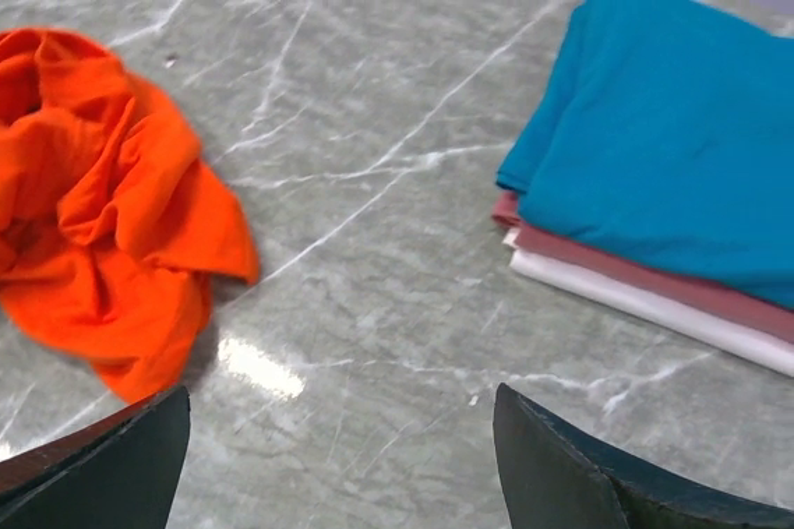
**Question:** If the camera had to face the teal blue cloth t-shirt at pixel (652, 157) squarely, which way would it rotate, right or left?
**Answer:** right

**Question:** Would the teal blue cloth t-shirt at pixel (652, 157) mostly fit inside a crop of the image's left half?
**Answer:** no

